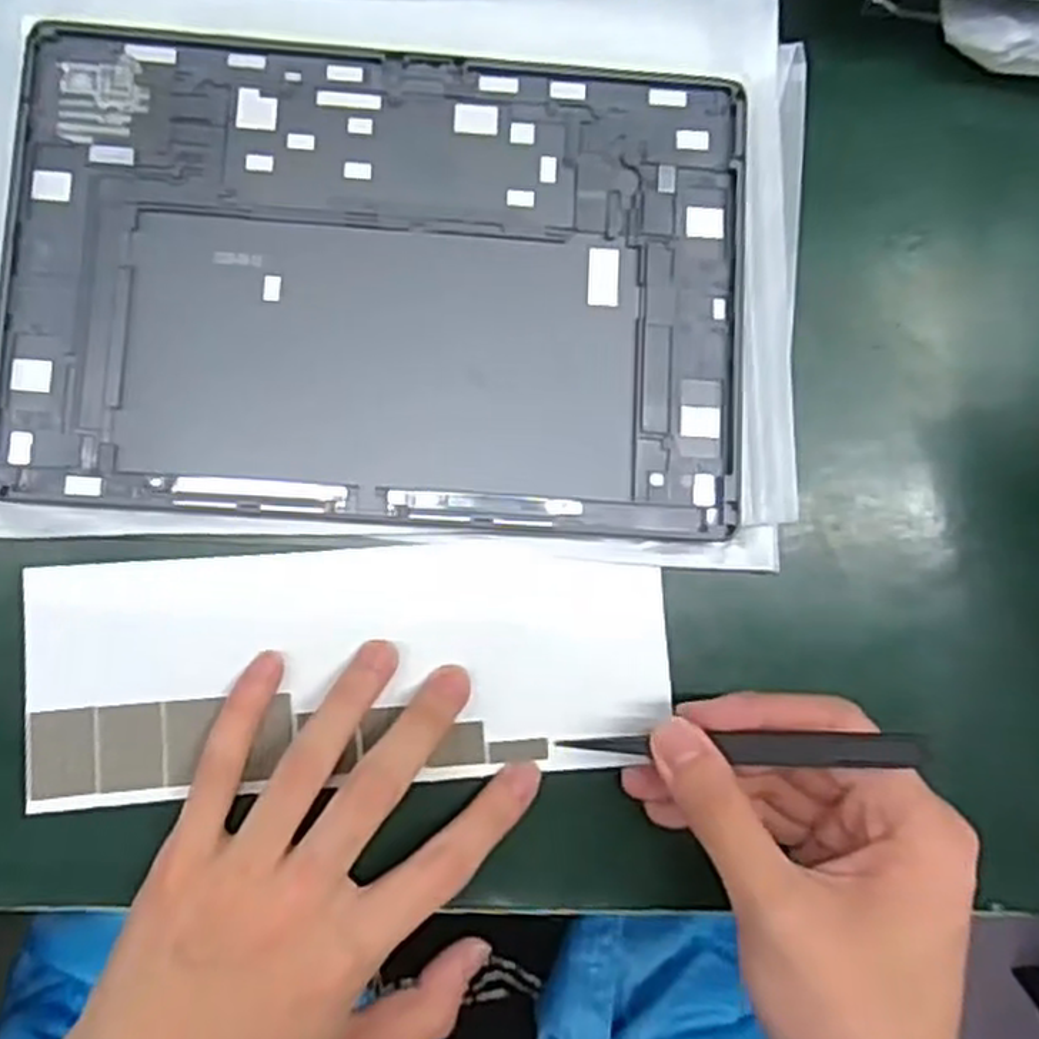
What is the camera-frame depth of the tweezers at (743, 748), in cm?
30.9
